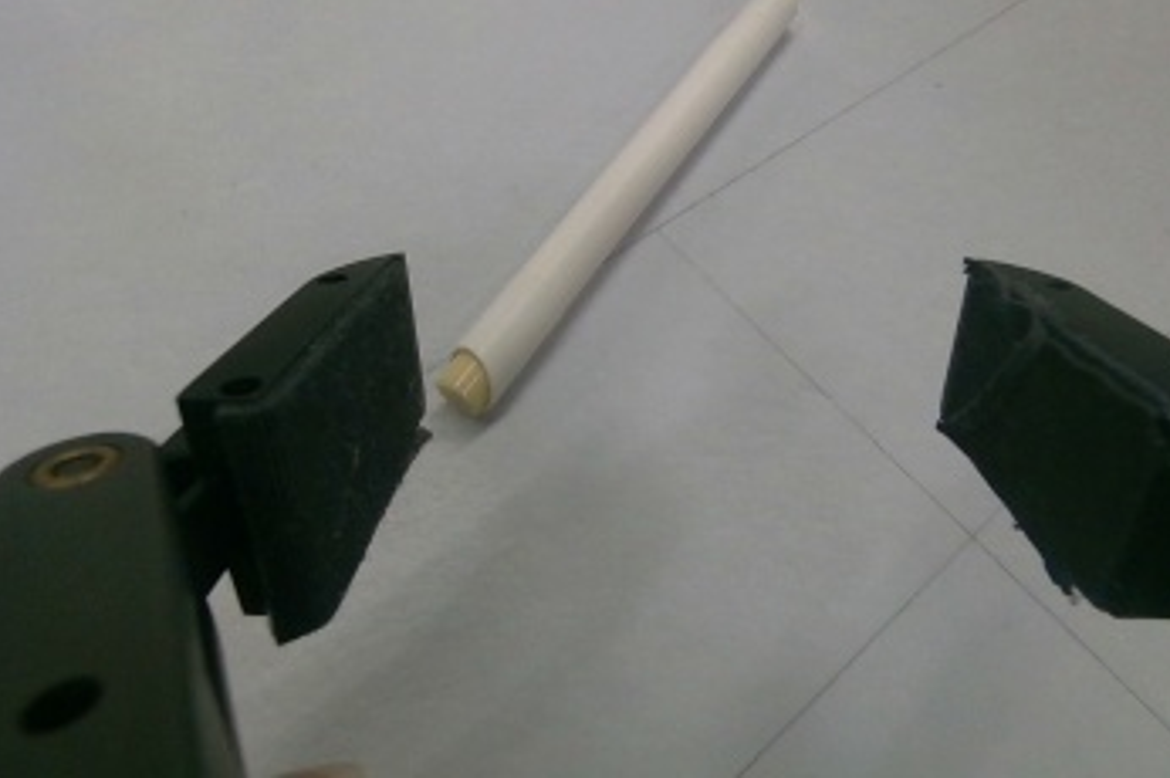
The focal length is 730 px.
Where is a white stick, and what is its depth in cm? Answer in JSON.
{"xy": [502, 339], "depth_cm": 14.1}
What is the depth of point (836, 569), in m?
0.134
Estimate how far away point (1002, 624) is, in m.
0.131
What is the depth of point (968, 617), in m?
0.131
